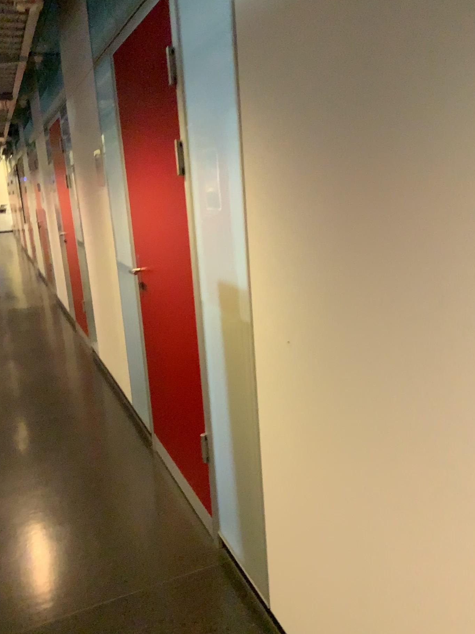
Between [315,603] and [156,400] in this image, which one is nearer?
[315,603]

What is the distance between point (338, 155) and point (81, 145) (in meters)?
3.03

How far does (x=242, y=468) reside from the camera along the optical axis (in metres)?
1.95

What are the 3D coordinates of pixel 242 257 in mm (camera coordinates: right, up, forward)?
(15, 179, 1661)

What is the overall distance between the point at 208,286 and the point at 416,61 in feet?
4.00

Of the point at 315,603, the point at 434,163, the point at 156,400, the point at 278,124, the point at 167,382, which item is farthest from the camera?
the point at 156,400

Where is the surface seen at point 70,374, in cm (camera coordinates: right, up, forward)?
(-136, -47, 454)

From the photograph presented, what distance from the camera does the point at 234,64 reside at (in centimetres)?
151

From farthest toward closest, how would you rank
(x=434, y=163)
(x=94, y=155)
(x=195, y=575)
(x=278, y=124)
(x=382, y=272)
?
(x=94, y=155), (x=195, y=575), (x=278, y=124), (x=382, y=272), (x=434, y=163)

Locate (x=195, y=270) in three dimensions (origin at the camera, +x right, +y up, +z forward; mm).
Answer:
(-158, 177, 2094)

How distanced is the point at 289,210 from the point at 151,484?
1.90 meters

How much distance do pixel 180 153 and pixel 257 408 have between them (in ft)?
3.24

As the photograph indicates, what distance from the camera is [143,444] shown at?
3.23 m

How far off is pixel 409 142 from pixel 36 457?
2.86m

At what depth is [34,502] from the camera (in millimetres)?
2697

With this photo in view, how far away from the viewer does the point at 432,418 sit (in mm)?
954

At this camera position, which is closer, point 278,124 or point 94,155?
point 278,124

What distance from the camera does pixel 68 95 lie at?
3.52m

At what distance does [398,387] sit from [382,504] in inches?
11.0

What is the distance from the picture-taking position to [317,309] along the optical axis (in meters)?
1.27

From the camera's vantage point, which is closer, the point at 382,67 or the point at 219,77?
the point at 382,67

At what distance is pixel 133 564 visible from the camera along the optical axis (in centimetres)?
220

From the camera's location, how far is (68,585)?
2114 millimetres
